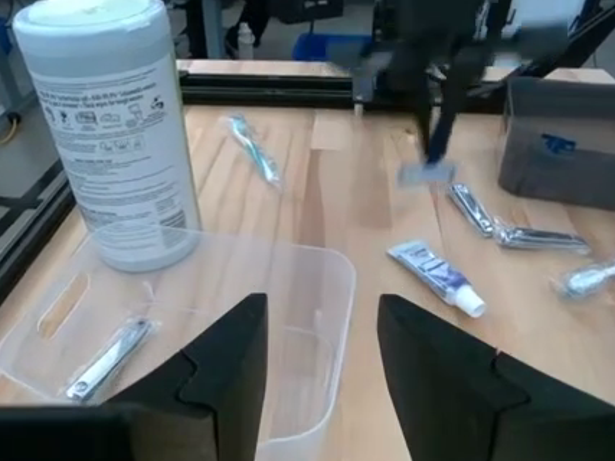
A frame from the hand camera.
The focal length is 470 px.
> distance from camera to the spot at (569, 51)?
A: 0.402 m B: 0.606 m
B
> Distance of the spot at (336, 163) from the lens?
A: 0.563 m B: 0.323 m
A
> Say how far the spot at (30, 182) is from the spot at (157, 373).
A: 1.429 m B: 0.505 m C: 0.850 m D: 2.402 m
D
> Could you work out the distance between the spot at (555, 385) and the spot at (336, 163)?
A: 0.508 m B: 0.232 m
A
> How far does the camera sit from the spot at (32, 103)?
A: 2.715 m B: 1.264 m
A
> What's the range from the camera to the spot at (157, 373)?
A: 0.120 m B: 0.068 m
B
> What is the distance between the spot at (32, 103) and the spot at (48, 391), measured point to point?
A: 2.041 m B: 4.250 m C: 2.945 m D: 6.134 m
C
